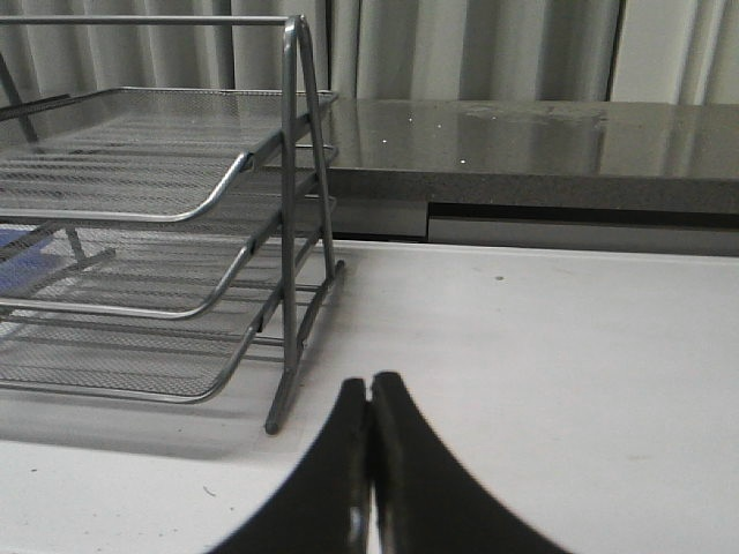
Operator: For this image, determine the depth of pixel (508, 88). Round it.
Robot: Approximately 118 centimetres.
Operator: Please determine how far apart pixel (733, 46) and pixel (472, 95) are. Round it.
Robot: ~49 centimetres
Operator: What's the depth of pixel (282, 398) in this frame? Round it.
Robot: That's 41 centimetres.
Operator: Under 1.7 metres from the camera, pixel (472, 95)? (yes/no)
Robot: Yes
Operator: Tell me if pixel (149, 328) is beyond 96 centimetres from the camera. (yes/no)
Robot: No
